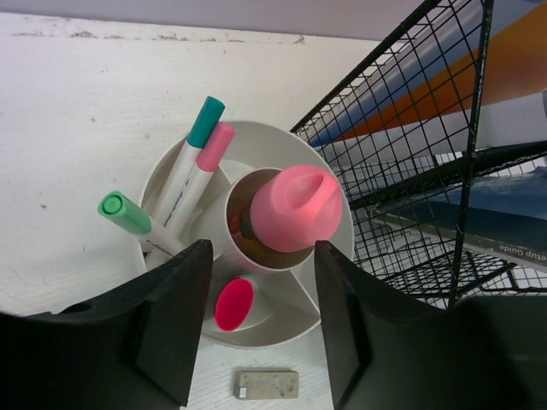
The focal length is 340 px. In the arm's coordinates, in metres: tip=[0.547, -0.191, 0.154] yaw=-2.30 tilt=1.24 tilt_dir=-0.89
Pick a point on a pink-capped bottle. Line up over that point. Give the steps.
Pink-capped bottle: pixel (293, 211)
Where the gripper would land: (234, 260)
Offset right in the image ≈ 0.014 m
Offset up in the image ≈ 0.018 m
Image right, in the arm's axes = (cos(yaw), sin(yaw)) = (cos(-2.30), sin(-2.30)) = (-0.666, -0.746)
Image up, in the arm's axes = (-sin(yaw), cos(yaw)) = (0.746, -0.666)
Move = offset right * image right + offset up * image up = 0.014 * (-0.666, -0.746) + 0.018 * (0.746, -0.666) = (0.004, -0.022) m
Goal = tip + move = (0.547, -0.191) + (0.004, -0.022) = (0.551, -0.213) m
Length of the move = sqrt(0.004^2 + (-0.022)^2) = 0.022 m
Lined up already (within 0.02 m)? 0.022 >= 0.02, so no
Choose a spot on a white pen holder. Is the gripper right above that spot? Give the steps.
White pen holder: pixel (278, 320)
Where the gripper would land: (234, 260)
Offset right in the image ≈ 0.047 m
Offset up in the image ≈ -0.032 m
Image right, in the arm's axes = (cos(yaw), sin(yaw)) = (cos(-2.30), sin(-2.30)) = (-0.666, -0.746)
Image up, in the arm's axes = (-sin(yaw), cos(yaw)) = (0.746, -0.666)
Move = offset right * image right + offset up * image up = 0.047 * (-0.666, -0.746) + (-0.032) * (0.746, -0.666) = (-0.055, -0.014) m
Goal = tip + move = (0.547, -0.191) + (-0.055, -0.014) = (0.492, -0.205) m
Length of the move = sqrt((-0.055)^2 + (-0.014)^2) = 0.057 m
Lined up (within 0.02 m)? 0.057 >= 0.02, so no
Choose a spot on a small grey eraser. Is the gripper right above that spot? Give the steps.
Small grey eraser: pixel (259, 384)
Where the gripper would land: (234, 260)
Offset right in the image ≈ 0.058 m
Offset up in the image ≈ -0.083 m
Image right, in the arm's axes = (cos(yaw), sin(yaw)) = (cos(-2.30), sin(-2.30)) = (-0.666, -0.746)
Image up, in the arm's axes = (-sin(yaw), cos(yaw)) = (0.746, -0.666)
Move = offset right * image right + offset up * image up = 0.058 * (-0.666, -0.746) + (-0.083) * (0.746, -0.666) = (-0.101, 0.012) m
Goal = tip + move = (0.547, -0.191) + (-0.101, 0.012) = (0.446, -0.179) m
Length of the move = sqrt((-0.101)^2 + 0.012^2) = 0.102 m
Lined up (within 0.02 m)? 0.102 >= 0.02, so no
